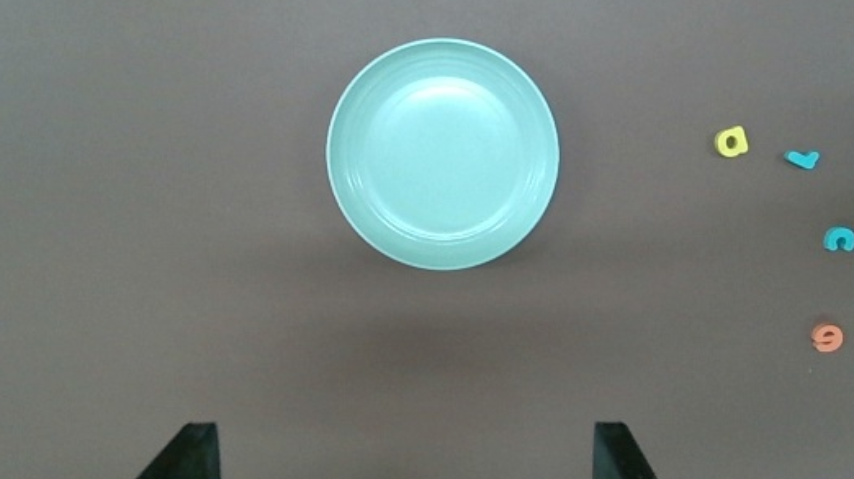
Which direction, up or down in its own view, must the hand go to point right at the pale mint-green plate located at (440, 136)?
up
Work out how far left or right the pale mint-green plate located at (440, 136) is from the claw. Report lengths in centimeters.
right by 0.3 cm
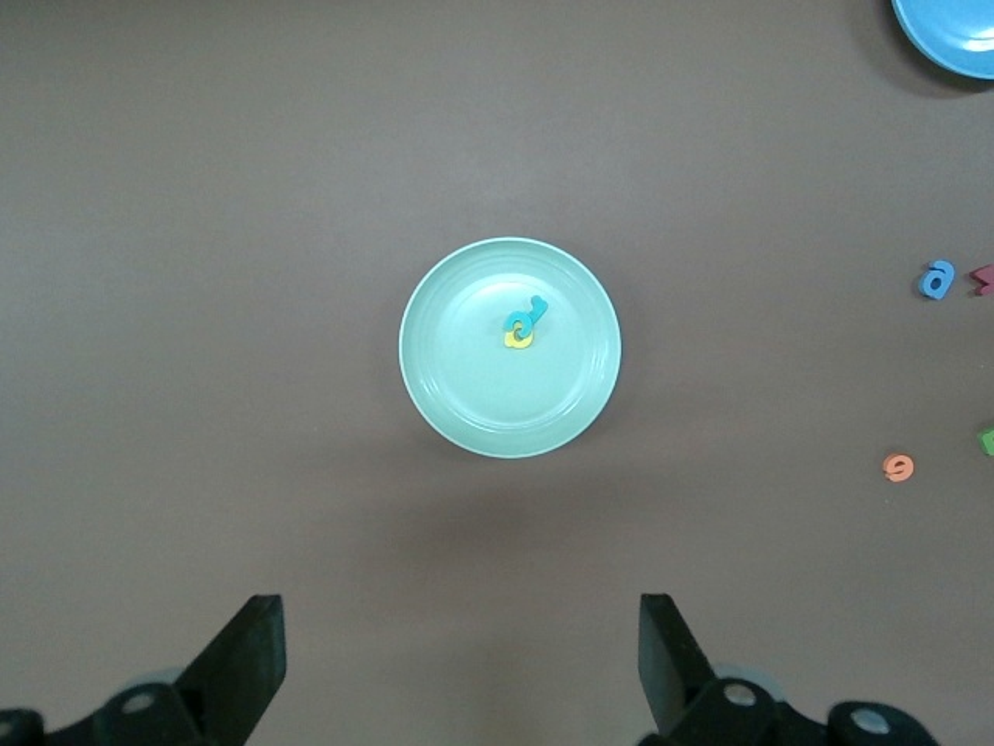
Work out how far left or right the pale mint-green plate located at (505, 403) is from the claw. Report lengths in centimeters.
right by 1.3 cm
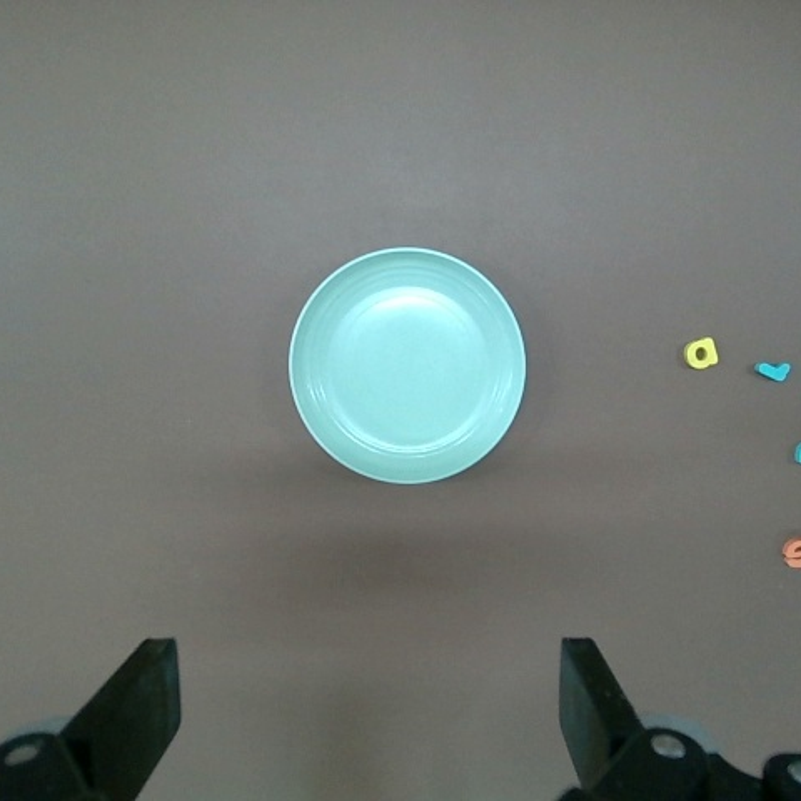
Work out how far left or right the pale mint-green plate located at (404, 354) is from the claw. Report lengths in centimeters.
right by 0.3 cm
